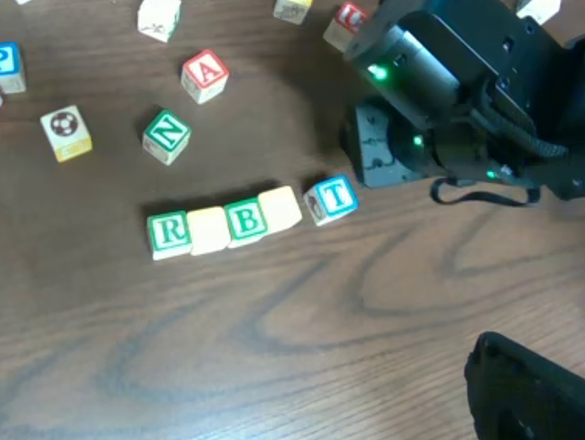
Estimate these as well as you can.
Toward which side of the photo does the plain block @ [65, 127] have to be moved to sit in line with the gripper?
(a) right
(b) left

a

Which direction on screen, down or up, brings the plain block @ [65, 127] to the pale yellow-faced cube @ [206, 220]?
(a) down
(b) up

a

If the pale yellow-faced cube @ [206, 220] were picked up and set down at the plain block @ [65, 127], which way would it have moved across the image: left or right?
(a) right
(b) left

b

